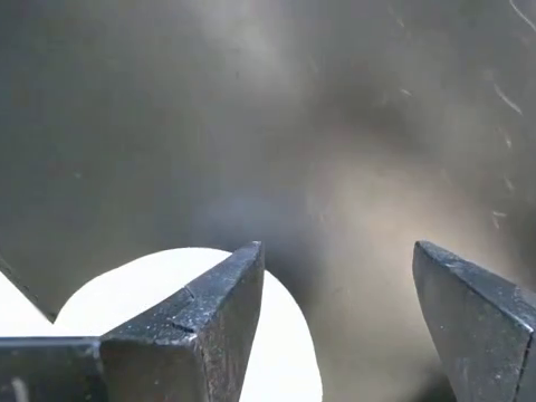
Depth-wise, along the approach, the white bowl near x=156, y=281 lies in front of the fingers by 3.3 in.
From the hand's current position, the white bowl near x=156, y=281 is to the left.
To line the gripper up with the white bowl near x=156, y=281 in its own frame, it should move 4.0 in left and 2.5 in down.
